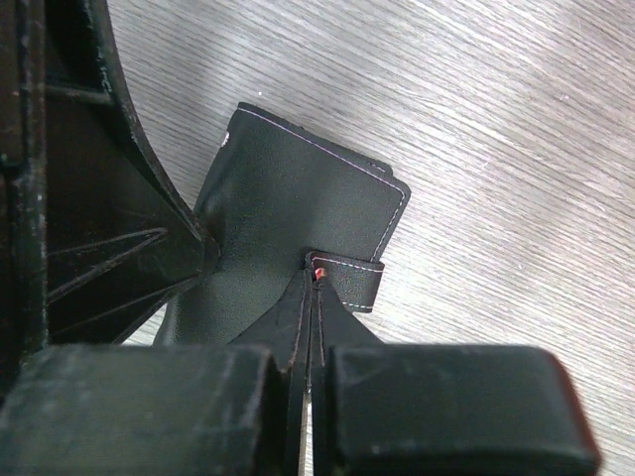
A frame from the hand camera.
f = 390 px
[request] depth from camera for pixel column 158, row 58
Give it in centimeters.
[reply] around 16 centimeters
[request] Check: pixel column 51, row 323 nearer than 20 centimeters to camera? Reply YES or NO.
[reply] YES
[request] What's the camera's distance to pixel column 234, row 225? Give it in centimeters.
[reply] around 15 centimeters
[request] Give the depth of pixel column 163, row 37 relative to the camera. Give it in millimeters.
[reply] around 157 millimeters
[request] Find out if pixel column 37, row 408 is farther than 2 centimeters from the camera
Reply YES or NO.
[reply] YES
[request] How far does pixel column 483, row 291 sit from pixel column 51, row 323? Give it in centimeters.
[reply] around 17 centimeters
